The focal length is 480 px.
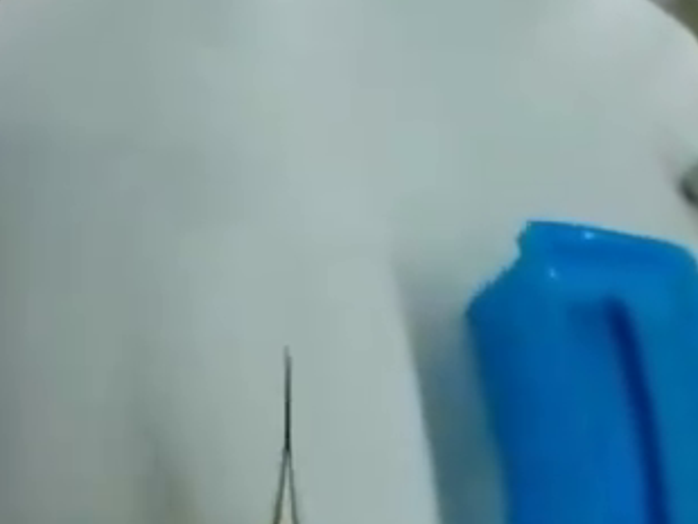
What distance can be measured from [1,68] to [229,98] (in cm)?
12.8

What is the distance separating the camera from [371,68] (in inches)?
10.24

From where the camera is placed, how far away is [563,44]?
0.380 meters

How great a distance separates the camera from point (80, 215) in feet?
0.543

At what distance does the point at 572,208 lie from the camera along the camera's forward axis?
0.260m

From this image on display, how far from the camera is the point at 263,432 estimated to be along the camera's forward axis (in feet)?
0.493

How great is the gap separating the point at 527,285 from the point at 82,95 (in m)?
0.210

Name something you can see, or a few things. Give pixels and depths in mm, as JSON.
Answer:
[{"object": "tweezers", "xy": [285, 470], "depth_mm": 147}]

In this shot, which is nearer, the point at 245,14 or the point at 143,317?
the point at 143,317

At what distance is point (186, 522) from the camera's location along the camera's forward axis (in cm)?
12.8

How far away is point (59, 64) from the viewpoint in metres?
0.201

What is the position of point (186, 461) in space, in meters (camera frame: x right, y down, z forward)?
(-0.052, 0.064, 0.138)

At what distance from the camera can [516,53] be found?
332 millimetres

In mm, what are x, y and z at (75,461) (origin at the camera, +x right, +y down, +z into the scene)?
(-87, 63, 125)

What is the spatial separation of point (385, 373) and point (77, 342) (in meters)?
0.112

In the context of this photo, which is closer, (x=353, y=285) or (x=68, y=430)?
(x=68, y=430)

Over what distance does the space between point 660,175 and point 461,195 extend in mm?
230

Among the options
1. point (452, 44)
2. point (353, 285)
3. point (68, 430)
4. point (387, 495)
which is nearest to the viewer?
point (68, 430)
